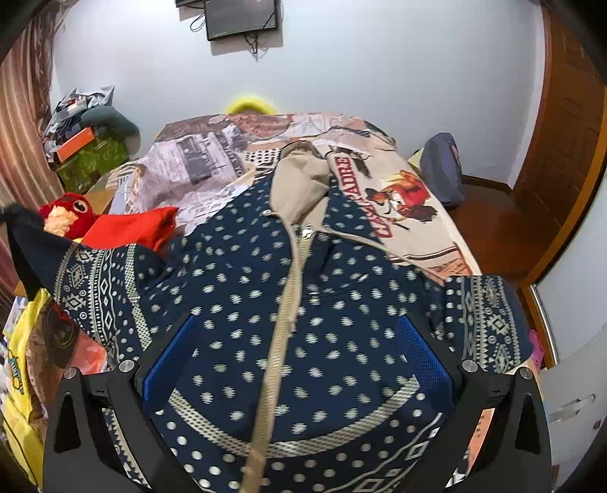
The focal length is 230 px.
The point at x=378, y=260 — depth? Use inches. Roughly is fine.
Approximately 11 inches.
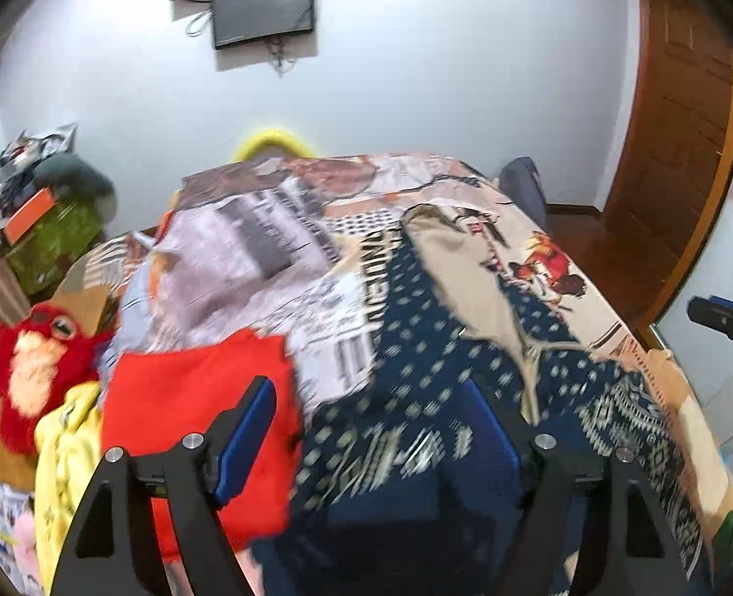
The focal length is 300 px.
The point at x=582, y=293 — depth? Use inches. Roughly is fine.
Approximately 17 inches.
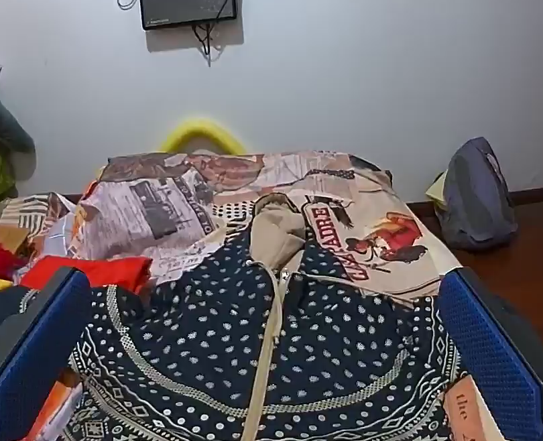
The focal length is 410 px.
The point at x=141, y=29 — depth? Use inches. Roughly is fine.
Approximately 61 inches.
